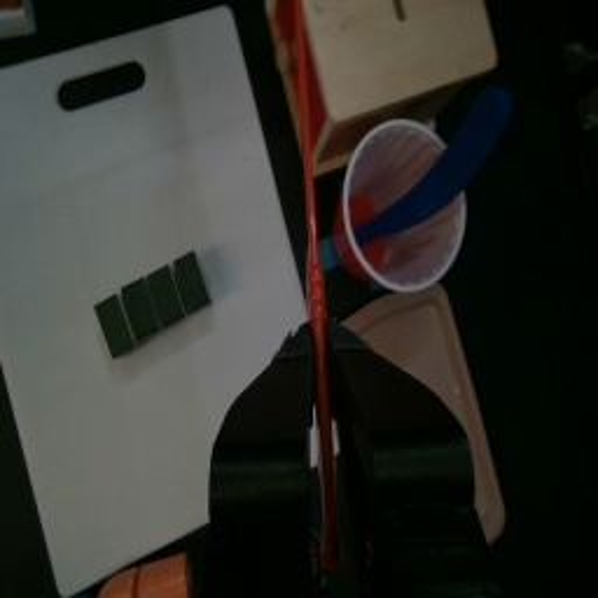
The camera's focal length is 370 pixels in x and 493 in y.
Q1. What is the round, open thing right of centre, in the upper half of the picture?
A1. A white cup

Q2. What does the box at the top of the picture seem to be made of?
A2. The box seems to be made of light-coloured wood.

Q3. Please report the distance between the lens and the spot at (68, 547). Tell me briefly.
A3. The camera is 293 mm from the spot at (68, 547).

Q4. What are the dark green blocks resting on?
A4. The dark green blocks are resting on a white cutting board.

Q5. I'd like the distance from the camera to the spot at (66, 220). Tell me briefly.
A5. 306 mm.

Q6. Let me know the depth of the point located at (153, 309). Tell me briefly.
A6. 293 mm from the camera.

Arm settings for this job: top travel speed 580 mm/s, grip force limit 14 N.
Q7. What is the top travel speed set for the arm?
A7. The top travel speed is set to 580 mm/s.

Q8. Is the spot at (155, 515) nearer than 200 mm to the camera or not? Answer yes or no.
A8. no

